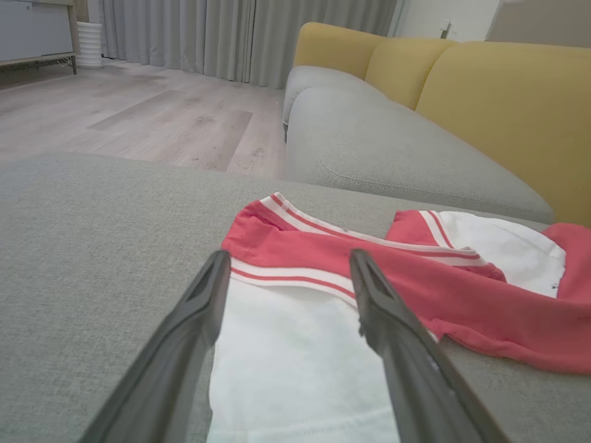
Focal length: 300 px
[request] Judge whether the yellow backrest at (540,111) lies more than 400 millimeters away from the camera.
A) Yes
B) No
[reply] A)
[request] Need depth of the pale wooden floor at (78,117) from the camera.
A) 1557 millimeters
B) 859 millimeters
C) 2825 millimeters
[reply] A)
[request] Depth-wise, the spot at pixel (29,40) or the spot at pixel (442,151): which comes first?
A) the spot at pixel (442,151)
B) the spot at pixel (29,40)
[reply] A)
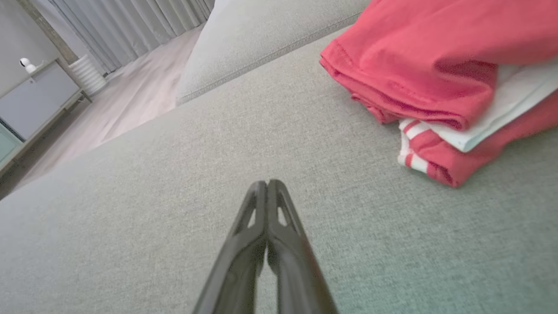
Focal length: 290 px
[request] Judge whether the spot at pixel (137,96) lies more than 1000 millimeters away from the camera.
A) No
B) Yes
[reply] B)
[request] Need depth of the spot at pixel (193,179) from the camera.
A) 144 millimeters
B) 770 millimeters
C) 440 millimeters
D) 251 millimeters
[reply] D)
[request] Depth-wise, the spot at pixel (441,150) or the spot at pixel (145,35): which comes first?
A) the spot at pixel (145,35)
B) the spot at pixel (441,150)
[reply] B)
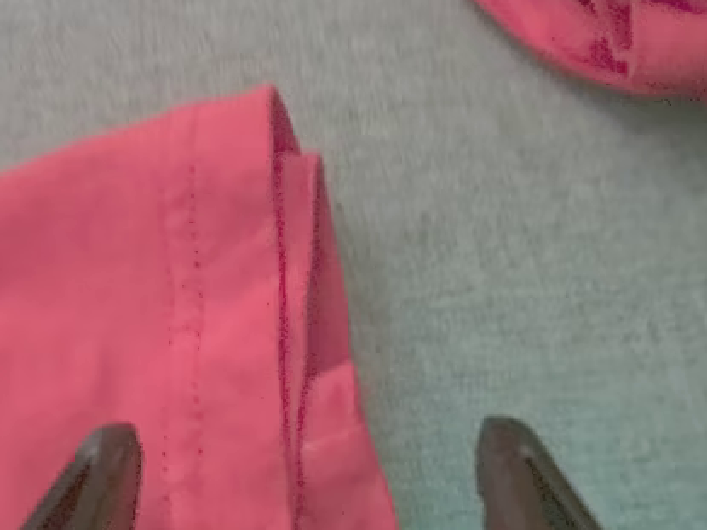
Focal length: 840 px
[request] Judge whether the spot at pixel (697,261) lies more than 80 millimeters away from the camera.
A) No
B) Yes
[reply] B)
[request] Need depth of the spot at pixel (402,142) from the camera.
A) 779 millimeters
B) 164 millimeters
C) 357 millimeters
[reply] B)
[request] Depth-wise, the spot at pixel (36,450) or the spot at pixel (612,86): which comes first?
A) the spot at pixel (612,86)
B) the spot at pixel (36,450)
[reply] B)
